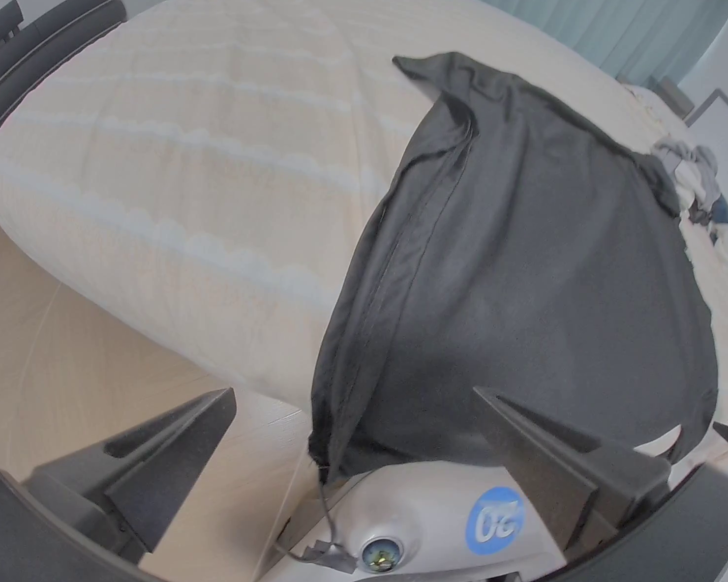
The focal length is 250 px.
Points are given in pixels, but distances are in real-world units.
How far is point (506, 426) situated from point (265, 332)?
112 mm

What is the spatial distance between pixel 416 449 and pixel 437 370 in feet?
0.151

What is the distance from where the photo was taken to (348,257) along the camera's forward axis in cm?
13.9

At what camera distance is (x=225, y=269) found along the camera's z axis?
126 mm

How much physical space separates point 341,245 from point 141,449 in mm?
124

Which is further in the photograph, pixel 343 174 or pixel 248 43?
pixel 248 43

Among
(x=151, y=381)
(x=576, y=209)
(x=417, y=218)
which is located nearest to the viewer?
(x=417, y=218)

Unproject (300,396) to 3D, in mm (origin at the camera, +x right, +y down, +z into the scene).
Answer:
(-35, 59, 135)

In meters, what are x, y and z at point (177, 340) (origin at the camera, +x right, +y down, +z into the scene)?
(-0.110, 0.032, 0.129)

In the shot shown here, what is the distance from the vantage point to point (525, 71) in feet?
0.949

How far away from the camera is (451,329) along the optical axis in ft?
0.428

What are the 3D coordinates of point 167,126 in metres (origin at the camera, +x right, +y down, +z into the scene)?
(-0.151, -0.125, 0.139)

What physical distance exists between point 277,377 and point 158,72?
309 millimetres

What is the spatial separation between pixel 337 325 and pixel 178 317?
89 mm

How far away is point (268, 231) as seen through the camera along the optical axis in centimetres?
13.4

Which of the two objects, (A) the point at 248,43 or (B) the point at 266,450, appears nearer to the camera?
(A) the point at 248,43

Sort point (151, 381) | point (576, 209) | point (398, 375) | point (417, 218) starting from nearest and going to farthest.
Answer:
point (398, 375), point (417, 218), point (576, 209), point (151, 381)

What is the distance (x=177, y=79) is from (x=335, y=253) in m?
0.238

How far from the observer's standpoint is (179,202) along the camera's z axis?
12.7 centimetres

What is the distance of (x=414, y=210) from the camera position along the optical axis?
14.7 cm

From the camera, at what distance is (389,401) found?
12.2 centimetres

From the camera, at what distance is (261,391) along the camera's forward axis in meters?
0.142

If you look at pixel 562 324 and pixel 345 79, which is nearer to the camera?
pixel 562 324
